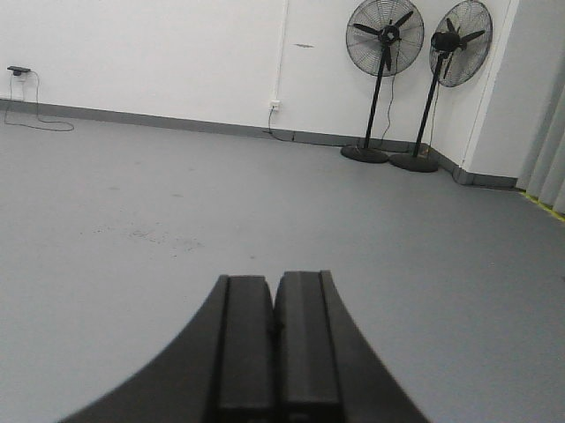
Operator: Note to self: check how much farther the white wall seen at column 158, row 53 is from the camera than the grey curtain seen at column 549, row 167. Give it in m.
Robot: Roughly 0.50 m.
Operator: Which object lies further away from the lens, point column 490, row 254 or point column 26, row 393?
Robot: Point column 490, row 254.
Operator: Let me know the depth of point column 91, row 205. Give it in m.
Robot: Roughly 2.19 m.
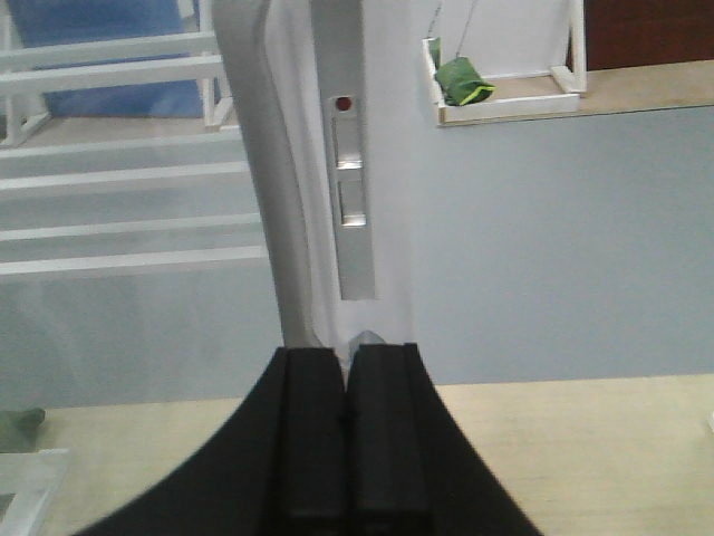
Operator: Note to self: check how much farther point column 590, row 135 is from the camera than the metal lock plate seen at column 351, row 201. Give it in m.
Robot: Roughly 2.00 m.
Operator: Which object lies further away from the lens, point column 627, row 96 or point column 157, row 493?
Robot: Point column 627, row 96.
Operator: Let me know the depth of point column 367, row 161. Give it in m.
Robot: Roughly 0.30 m.
